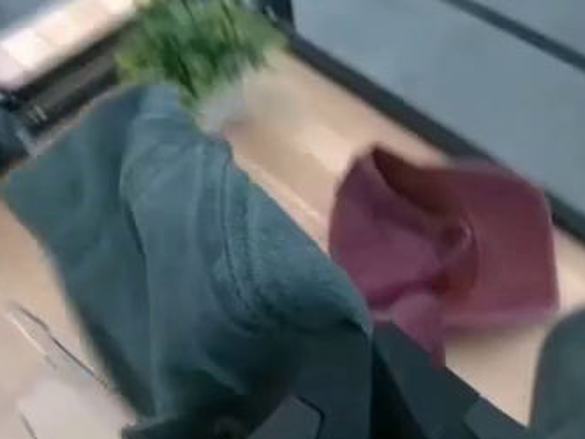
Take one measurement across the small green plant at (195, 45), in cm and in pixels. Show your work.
True span: about 12.1 cm
Edge pixels: (136, 24), (254, 67)
Span in pixels = sqrt((254 - 136)^2 + (67 - 24)^2) = 126 px
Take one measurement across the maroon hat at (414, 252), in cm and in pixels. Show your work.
True span: about 21.6 cm
Edge pixels: (330, 239), (556, 275)
Span in pixels = sqrt((556 - 330)^2 + (275 - 239)^2) = 229 px
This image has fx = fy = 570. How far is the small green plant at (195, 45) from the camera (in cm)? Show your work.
Depth = focal length * true span / span in pixels = 570 * 12.1 / 126 = 54.7 cm
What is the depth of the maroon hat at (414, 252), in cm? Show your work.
Depth = focal length * true span / span in pixels = 570 * 21.6 / 229 = 53.8 cm
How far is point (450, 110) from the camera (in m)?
1.776
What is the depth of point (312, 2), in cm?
208.1
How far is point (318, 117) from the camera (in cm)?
65.7
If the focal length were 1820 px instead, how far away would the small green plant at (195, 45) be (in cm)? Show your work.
Depth = focal length * true span / span in pixels = 1820 * 12.1 / 126 = 174.8 cm
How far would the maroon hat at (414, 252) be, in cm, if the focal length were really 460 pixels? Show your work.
Depth = focal length * true span / span in pixels = 460 * 21.6 / 229 = 43.4 cm
